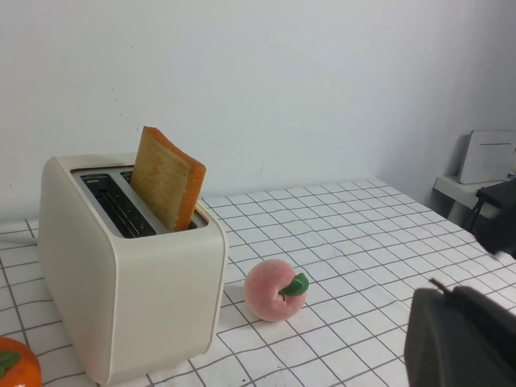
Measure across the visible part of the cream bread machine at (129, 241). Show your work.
Real size ~ 24.4 cm
Edges: (102, 155), (169, 366)
Size in pixels = sqrt((169 - 102)**2 + (366 - 155)**2) = 221 px
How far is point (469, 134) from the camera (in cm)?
127.5
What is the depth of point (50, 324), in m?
0.53
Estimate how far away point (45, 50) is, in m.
0.63
